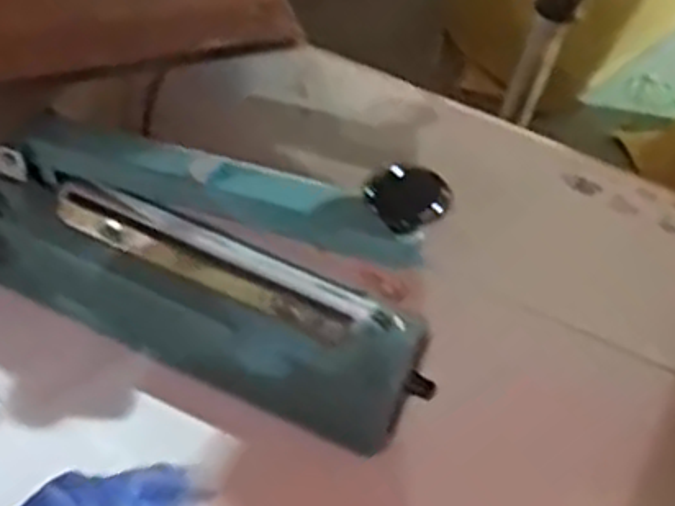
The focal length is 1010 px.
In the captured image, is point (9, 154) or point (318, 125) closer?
point (9, 154)

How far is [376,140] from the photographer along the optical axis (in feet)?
2.266

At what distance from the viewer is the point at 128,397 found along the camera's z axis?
2.155 ft

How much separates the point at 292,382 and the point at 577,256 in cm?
20.5

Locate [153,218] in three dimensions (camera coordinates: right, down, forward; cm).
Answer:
(-11.6, -2.2, 62.9)

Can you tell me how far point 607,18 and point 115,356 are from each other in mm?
1110

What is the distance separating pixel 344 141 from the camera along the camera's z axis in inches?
27.46

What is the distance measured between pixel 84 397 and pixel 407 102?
0.944 feet

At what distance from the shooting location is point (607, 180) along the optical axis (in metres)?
0.659

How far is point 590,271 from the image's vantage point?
2.222 ft

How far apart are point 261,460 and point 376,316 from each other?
127 millimetres

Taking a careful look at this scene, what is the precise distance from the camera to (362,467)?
2.170 feet

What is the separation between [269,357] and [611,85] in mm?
1247

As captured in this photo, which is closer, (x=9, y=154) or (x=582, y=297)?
(x=9, y=154)

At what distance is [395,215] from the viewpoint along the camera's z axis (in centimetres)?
54.0

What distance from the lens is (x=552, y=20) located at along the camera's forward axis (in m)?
0.886

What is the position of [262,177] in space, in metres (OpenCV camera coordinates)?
(-0.043, -0.043, 0.581)

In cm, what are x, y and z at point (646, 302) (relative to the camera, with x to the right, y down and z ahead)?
(19.7, 3.2, 67.6)

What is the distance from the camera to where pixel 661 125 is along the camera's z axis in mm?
1727

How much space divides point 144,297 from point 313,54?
194mm
